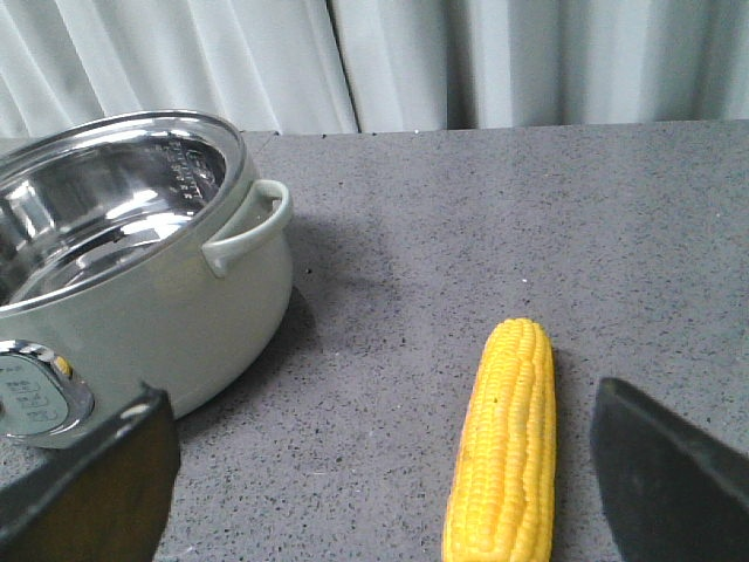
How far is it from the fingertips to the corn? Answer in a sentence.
I estimate 16.8 cm.
